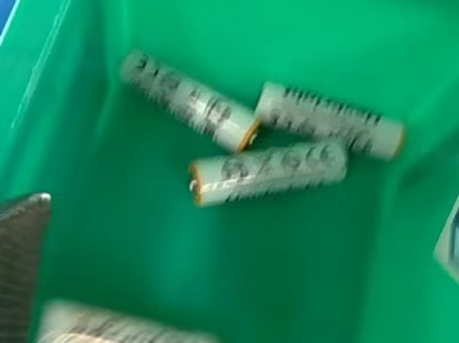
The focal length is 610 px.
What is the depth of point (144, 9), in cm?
19.5
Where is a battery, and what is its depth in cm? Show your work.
Location: (211, 114)
Edges: (123, 63), (253, 137)
Span in the image = √((253 − 123)² + (137 − 63)²) = 150 px
Physical span ≈ 5.1 cm
Distance from the camera = focal length × physical span / span in the image = 610 × 5.1 / 150 = 20.7 cm
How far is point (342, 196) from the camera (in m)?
0.21
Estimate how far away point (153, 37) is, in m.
0.21
